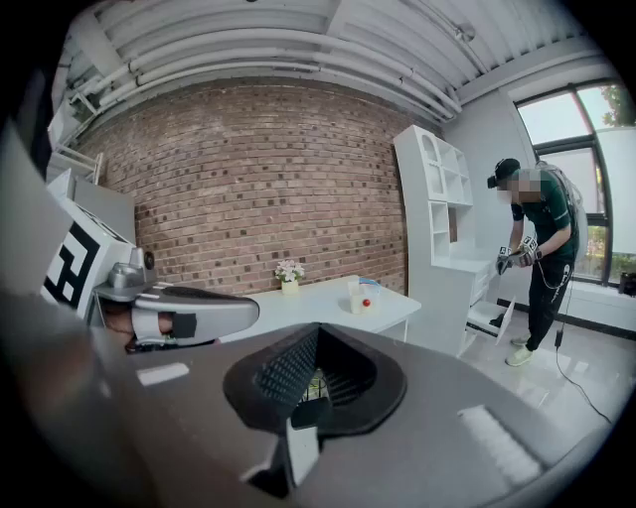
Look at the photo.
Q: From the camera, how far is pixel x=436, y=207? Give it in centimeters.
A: 104.8 centimeters
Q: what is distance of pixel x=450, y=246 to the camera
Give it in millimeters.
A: 1399 millimeters
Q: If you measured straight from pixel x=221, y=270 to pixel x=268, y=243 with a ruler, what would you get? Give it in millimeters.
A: 362 millimeters
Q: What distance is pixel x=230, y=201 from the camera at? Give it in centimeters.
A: 84.5 centimeters
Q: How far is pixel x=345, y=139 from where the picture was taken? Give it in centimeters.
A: 103.2 centimeters
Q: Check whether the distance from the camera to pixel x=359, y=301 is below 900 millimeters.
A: yes
